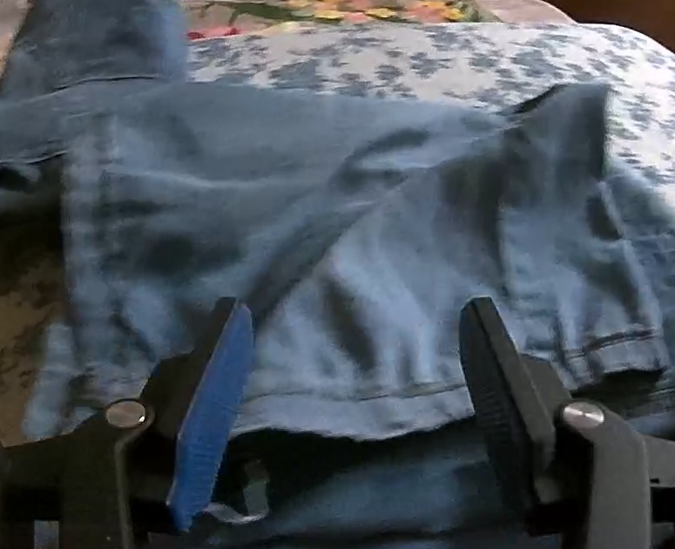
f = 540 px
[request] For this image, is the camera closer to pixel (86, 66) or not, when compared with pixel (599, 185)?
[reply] no
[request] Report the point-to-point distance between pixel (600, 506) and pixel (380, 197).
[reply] 20.7 cm
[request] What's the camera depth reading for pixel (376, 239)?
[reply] 23.3 cm
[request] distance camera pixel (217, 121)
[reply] 24.1 cm
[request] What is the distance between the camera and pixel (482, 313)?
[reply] 10.5 cm
